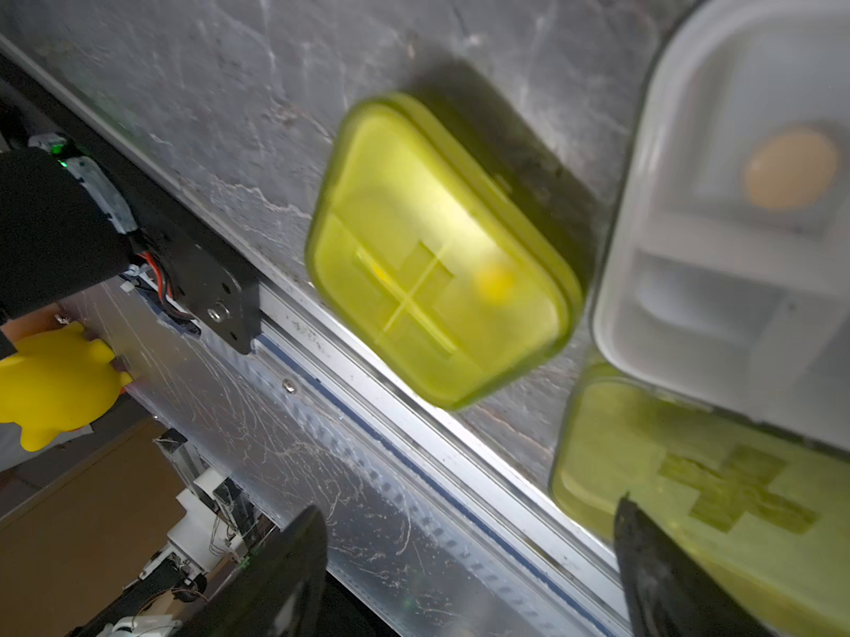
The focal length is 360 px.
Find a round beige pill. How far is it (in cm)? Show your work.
Location: (791, 166)
Endpoints: (774, 135), (807, 205)
Size in the image = sqrt((807 - 774)^2 + (205 - 135)^2) = 77 px
Physical size ≈ 1.3 cm
Distance = focal length * physical size / size in the image = 360 * 1.3 / 77 = 6.1 cm
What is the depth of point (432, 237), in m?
0.083
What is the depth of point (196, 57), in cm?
11.6
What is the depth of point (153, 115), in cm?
14.5
